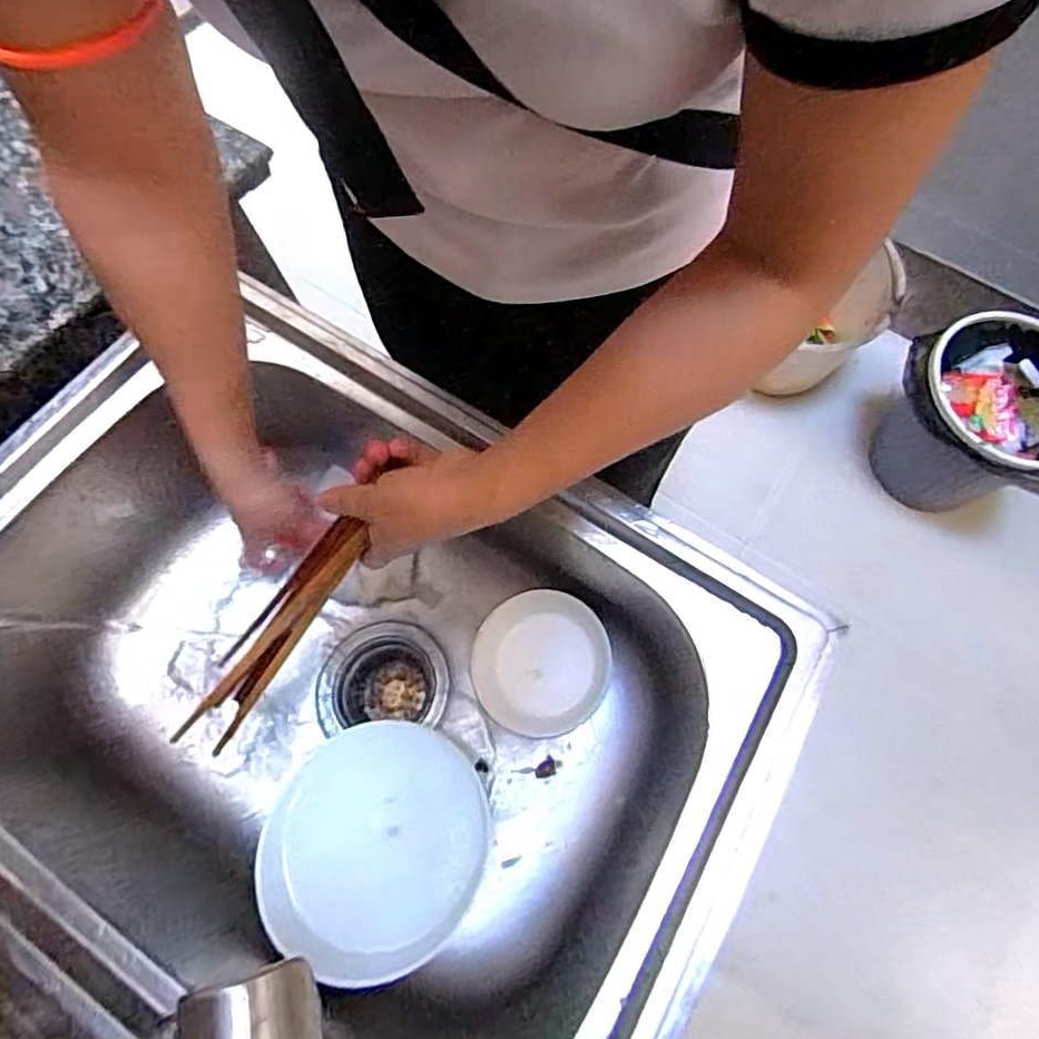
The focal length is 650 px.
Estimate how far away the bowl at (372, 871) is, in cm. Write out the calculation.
Edges: (372, 723), (372, 989)
Real span: about 19.5 cm
Apparent span = 989 - 723 = 266 px
Distance = focal length * real span / apparent span = 650 * 19.5 / 266 = 47.7 cm
